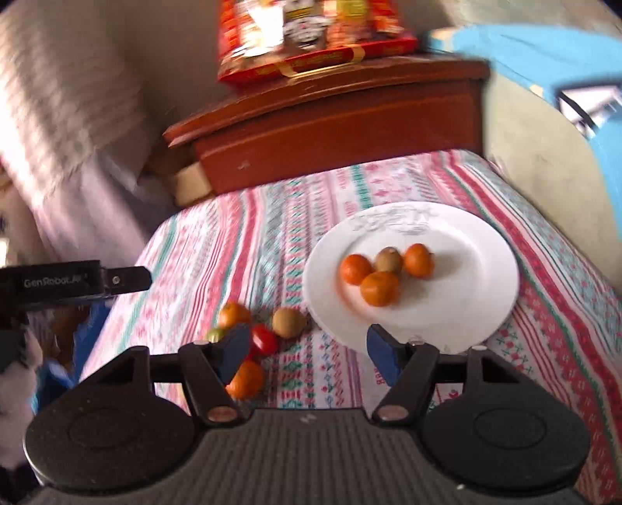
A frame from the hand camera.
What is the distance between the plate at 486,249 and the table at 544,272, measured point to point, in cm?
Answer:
Around 7.0 cm, point to point.
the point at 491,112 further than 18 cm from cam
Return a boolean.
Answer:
True
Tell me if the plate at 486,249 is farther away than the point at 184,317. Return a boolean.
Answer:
False
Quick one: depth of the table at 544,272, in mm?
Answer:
Roughly 216 mm from the viewpoint.
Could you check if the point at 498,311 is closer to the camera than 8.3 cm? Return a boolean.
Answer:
False
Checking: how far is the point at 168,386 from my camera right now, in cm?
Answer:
About 24.1 cm.
